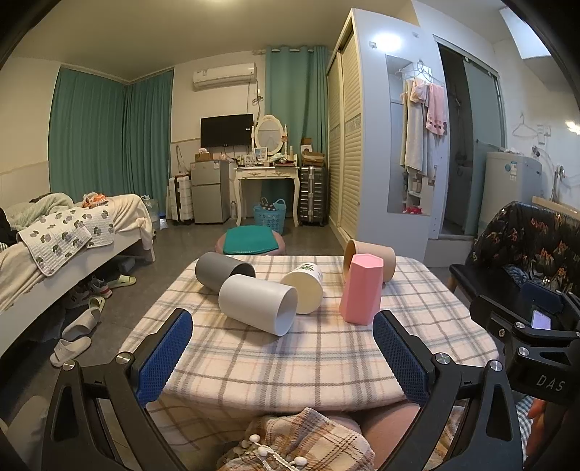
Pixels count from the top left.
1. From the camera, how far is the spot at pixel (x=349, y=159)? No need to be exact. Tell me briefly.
About 1.7 m.
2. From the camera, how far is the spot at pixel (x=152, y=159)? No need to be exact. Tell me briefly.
About 2.9 m.
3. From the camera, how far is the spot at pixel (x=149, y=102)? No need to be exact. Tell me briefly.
About 2.5 m.
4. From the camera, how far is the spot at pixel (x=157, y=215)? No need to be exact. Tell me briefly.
About 2.7 m.
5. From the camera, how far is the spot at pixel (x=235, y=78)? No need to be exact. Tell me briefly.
About 2.3 m.
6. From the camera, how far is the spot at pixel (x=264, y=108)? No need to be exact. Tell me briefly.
About 2.5 m.
